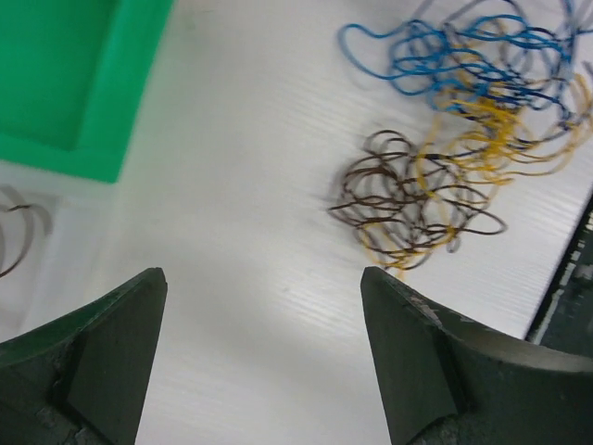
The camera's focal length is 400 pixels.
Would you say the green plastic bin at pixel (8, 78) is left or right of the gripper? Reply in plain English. Horizontally, the green plastic bin at pixel (8, 78) is offset from the gripper to the left.
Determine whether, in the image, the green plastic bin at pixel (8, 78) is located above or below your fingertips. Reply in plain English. In the image, the green plastic bin at pixel (8, 78) is above the fingertips.
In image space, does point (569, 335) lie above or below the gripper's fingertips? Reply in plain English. In the image, point (569, 335) is below the gripper's fingertips.
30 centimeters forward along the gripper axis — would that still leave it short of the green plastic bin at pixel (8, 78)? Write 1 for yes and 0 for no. 0
